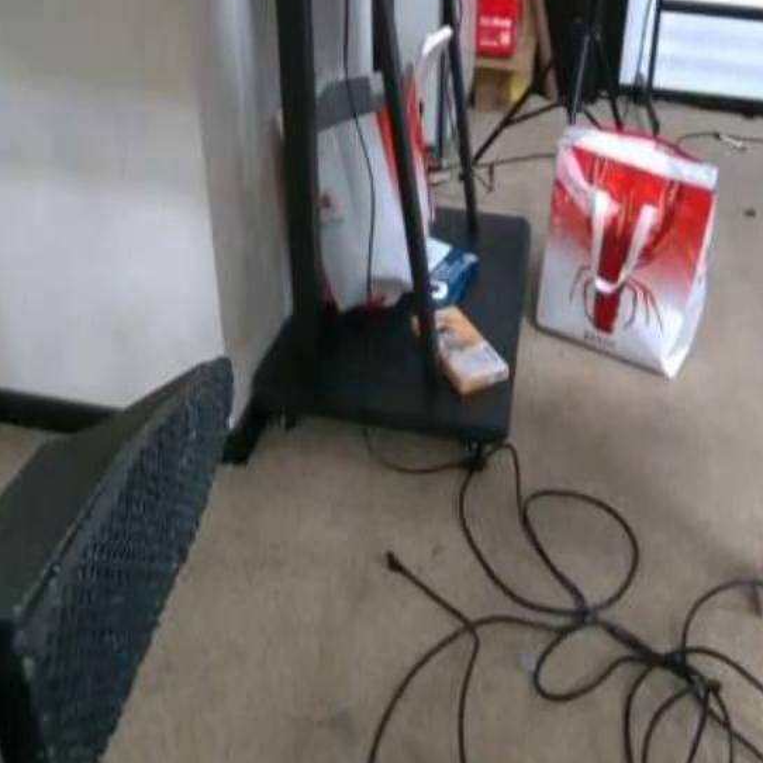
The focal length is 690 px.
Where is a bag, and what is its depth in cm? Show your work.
Pixel: (629, 231)
Opposite edges: (548, 241), (705, 262)
Size in pixels = sqrt((705 - 548)^2 + (262 - 241)^2) = 158 px
True size ≈ 29.3 cm
Depth = focal length * true size / size in pixels = 690 * 29.3 / 158 = 128.0 cm
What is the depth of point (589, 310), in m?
1.347
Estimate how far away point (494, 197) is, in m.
1.966
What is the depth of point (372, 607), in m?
0.897
